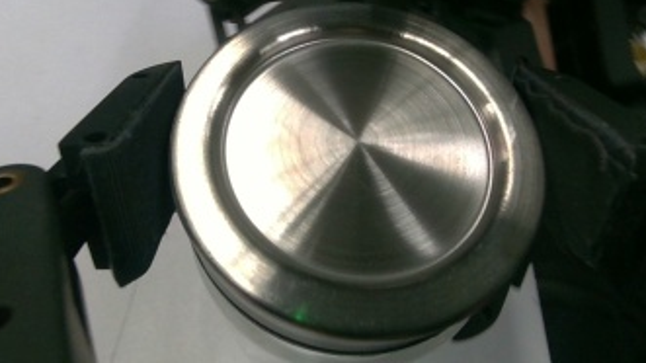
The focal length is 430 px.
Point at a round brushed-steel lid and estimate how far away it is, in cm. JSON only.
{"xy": [358, 180], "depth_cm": 7.8}
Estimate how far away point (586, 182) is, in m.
0.080
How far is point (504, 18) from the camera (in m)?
0.122
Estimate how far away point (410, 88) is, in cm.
8.7
